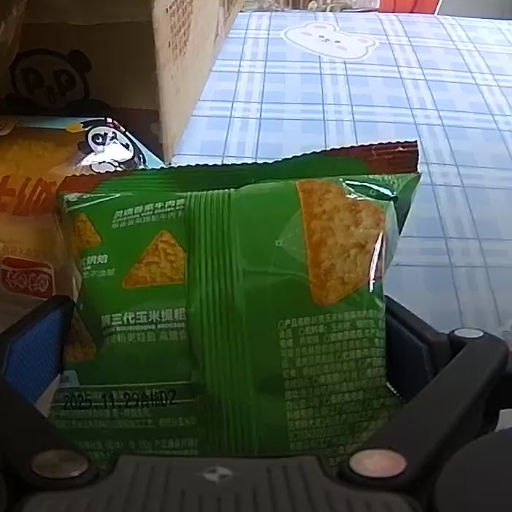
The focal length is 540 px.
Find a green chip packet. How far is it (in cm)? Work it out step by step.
Location: (228, 322)
Edge pixels: (78, 305), (383, 301)
Apparent size = sqrt((383 - 78)^2 + (305 - 301)^2) = 305 px
Physical size ≈ 6.8 cm
Distance = focal length * physical size / apparent size = 540 * 6.8 / 305 = 12.0 cm
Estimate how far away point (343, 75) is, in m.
0.329
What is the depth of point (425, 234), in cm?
22.3
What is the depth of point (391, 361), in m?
0.107
